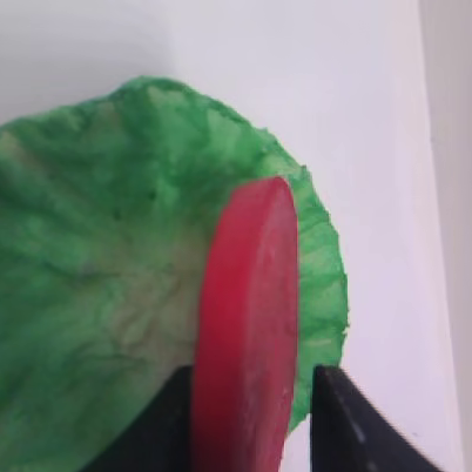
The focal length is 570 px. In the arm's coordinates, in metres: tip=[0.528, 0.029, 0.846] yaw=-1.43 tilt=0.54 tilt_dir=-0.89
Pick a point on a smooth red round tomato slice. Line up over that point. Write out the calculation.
Smooth red round tomato slice: pixel (242, 377)
Going straight down, the gripper lands at: (195, 347)
Error right in the picture: about -0.017 m, after correcting for the viewing angle (in raw pixels, the point is right of the landing spot)
Error up in the picture: about 0.013 m, after correcting for the viewing angle (in raw pixels, the point is below the landing spot)
Picture right, in the arm's axes = (cos(yaw), sin(yaw)) = (cos(-1.43), sin(-1.43)) = (0.140, -0.990)
Picture up, in the arm's axes = (-sin(yaw), cos(yaw)) = (0.990, 0.140)
Move = error right * picture right + error up * picture up = -0.017 * (0.140, -0.990) + 0.013 * (0.990, 0.140) = (0.010, 0.019) m
New position = tip + move = (0.528, 0.029) + (0.010, 0.019) = (0.538, 0.048) m
Distance to move = sqrt(0.010^2 + 0.019^2) = 0.021 m
Lined up before moving (within 0.02 m)? 0.021 >= 0.02, so no
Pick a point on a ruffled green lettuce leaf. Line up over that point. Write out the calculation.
Ruffled green lettuce leaf: pixel (56, 317)
Going straight down, the gripper lands at: (195, 347)
Error right in the picture: about -0.035 m
Error up in the picture: about 0.012 m
Picture right, in the arm's axes = (cos(yaw), sin(yaw)) = (cos(-1.43), sin(-1.43)) = (0.140, -0.990)
Picture up, in the arm's axes = (-sin(yaw), cos(yaw)) = (0.990, 0.140)
Move = error right * picture right + error up * picture up = -0.035 * (0.140, -0.990) + 0.012 * (0.990, 0.140) = (0.007, 0.036) m
New position = tip + move = (0.528, 0.029) + (0.007, 0.036) = (0.535, 0.065) m
Distance to move = sqrt(0.007^2 + 0.036^2) = 0.037 m
Lined up before moving (within 0.02 m)? 0.037 >= 0.02, so no
